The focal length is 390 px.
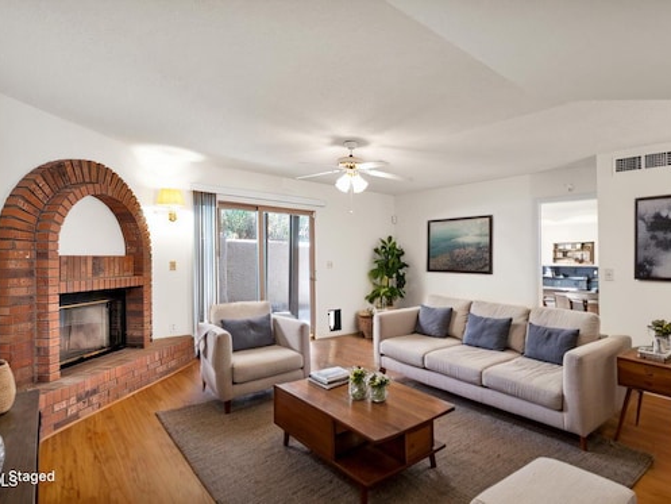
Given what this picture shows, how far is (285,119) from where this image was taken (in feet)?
10.6

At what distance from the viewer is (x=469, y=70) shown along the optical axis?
229 cm

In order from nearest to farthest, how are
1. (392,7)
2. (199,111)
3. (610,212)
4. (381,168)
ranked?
(392,7) < (199,111) < (610,212) < (381,168)

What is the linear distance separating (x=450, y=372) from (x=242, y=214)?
3.57 metres

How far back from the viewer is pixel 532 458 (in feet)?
8.42

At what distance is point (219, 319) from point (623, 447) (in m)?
3.60

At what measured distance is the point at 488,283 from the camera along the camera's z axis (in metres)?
5.71

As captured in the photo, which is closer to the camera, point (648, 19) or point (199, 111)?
point (648, 19)

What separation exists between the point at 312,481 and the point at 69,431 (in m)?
2.07

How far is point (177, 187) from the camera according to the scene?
492cm

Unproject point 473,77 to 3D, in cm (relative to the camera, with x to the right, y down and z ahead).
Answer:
(87, -110, 238)

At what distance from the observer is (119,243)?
4433 millimetres

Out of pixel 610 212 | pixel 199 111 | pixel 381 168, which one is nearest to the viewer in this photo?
pixel 199 111

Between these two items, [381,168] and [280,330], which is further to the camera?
[381,168]

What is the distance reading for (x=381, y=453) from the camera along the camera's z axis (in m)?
2.45

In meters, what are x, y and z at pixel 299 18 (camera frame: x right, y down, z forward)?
(-0.17, -1.10, 1.84)

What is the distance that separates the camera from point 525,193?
523cm

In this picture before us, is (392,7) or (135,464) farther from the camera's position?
(135,464)

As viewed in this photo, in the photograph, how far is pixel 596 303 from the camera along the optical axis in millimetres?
6694

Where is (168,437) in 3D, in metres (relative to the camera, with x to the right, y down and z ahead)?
(-1.27, 1.42, 3.07)

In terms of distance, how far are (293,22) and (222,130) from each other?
1918mm

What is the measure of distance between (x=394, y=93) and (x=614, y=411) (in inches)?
116

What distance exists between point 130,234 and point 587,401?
4633 millimetres
